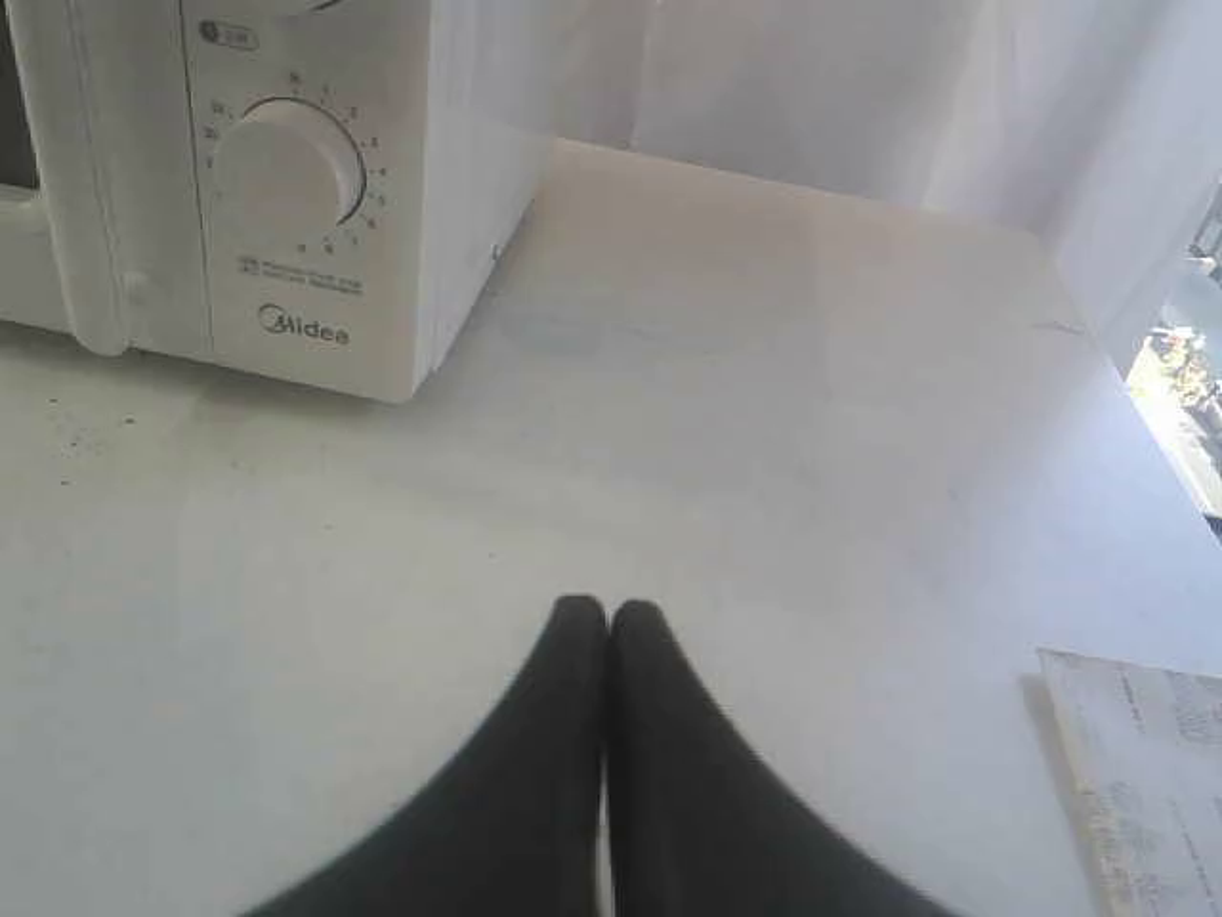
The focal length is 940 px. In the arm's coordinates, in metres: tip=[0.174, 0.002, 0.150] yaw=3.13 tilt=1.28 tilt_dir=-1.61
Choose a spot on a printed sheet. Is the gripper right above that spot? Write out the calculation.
Printed sheet: pixel (1144, 765)
Where the gripper would land: below the image
Offset right in the image ≈ 0.199 m
Offset up in the image ≈ 0.105 m
Image right, in the arm's axes = (cos(yaw), sin(yaw)) = (cos(3.13), sin(3.13)) = (-1.000, 0.012)
Image up, in the arm's axes = (-sin(yaw), cos(yaw)) = (-0.012, -1.000)
Move = offset right × image right + offset up × image up = 0.199 × (-1.000, 0.012) + 0.105 × (-0.012, -1.000) = (-0.200, -0.103) m
New position = tip + move = (0.174, 0.002) + (-0.200, -0.103) = (-0.026, -0.101) m
Distance to move = √((-0.200)² + (-0.103)²) = 0.225 m
Lined up (within 0.02 m)? 0.225 ≥ 0.02, so no
